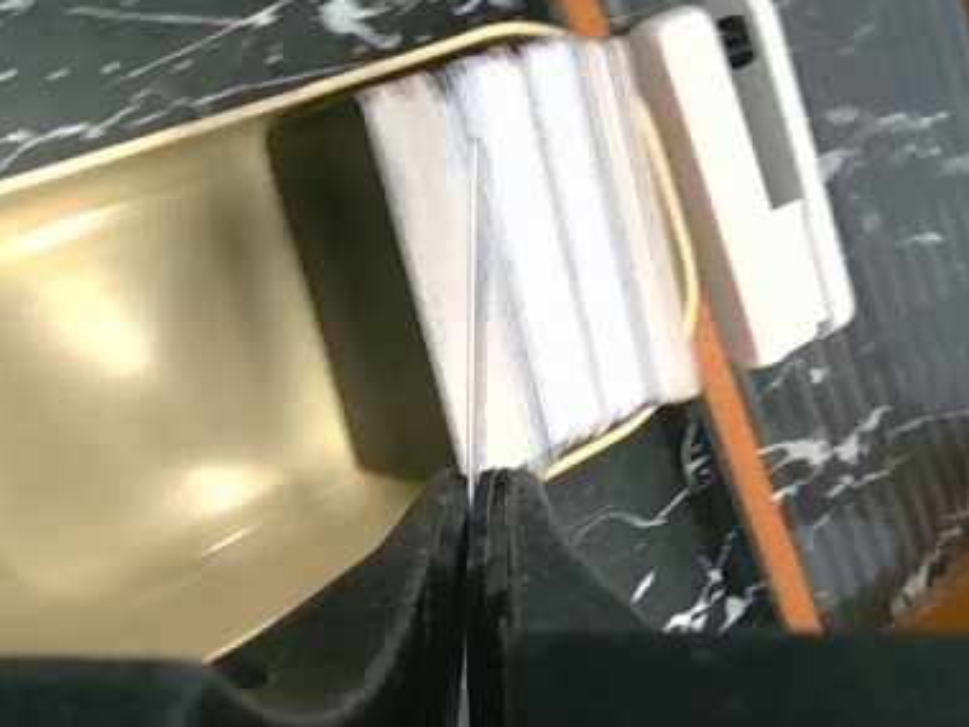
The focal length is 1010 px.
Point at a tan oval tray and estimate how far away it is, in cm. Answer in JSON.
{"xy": [70, 440], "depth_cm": 22.1}
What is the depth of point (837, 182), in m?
0.337
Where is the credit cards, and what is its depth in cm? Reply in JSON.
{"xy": [554, 235], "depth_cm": 21.6}
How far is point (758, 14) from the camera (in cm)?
27.7
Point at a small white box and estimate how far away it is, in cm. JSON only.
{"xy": [745, 172], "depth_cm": 27.9}
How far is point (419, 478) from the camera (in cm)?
23.1
